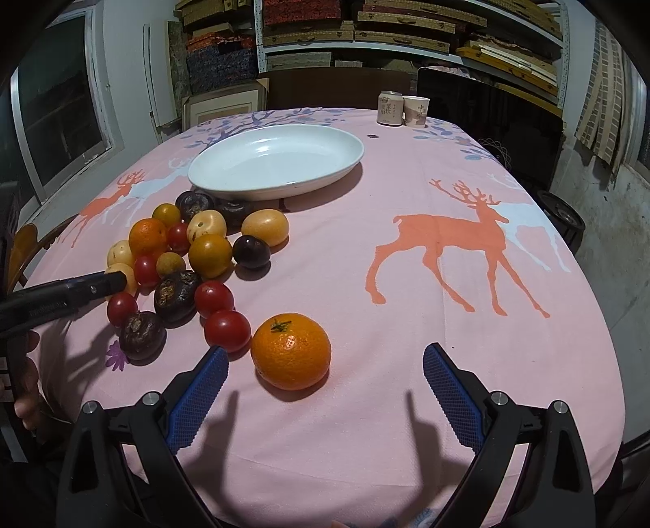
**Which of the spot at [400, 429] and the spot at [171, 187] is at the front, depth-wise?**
The spot at [400, 429].

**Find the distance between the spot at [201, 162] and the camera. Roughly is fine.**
Roughly 0.33m.

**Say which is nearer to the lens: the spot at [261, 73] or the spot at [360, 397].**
The spot at [360, 397].

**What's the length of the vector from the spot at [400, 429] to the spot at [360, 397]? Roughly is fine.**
Roughly 0.03m.

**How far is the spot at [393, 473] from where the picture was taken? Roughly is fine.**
Roughly 0.10m.

